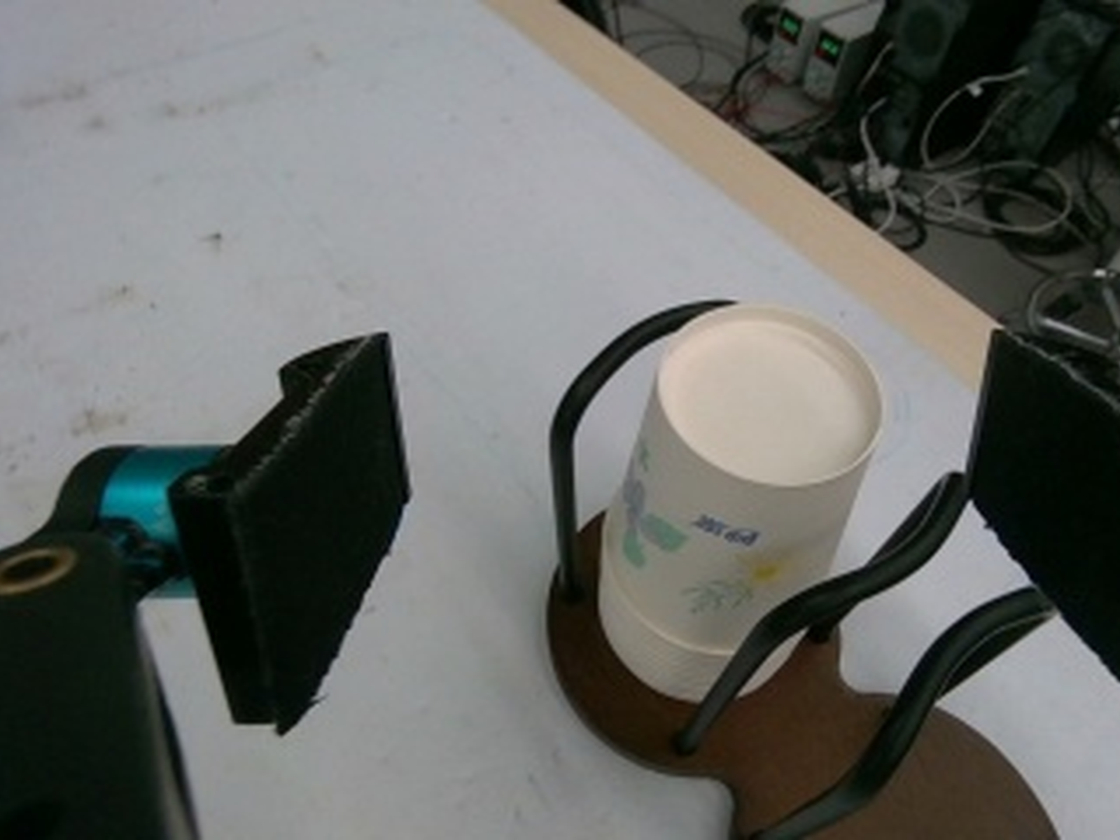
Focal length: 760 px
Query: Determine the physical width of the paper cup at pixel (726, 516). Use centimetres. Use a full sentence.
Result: Measured across, the paper cup at pixel (726, 516) comes to 5.3 cm.
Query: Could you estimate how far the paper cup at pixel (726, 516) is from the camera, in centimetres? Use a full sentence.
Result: In this image, the depth of the paper cup at pixel (726, 516) is roughly 17.2 cm.
